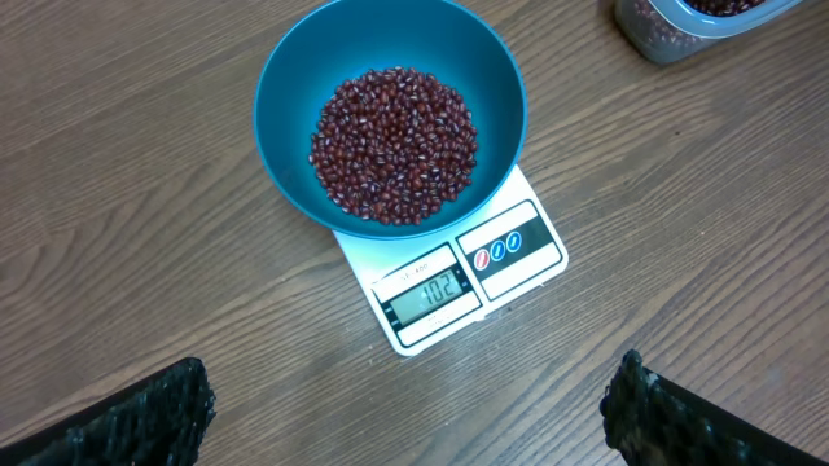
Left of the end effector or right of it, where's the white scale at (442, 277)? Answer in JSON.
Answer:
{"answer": "right"}
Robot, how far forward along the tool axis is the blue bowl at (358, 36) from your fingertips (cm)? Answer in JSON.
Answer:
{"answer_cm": 26.0}
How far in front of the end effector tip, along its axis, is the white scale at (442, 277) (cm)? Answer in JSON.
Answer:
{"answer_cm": 20.1}
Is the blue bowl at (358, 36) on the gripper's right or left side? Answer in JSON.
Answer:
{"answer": "left"}
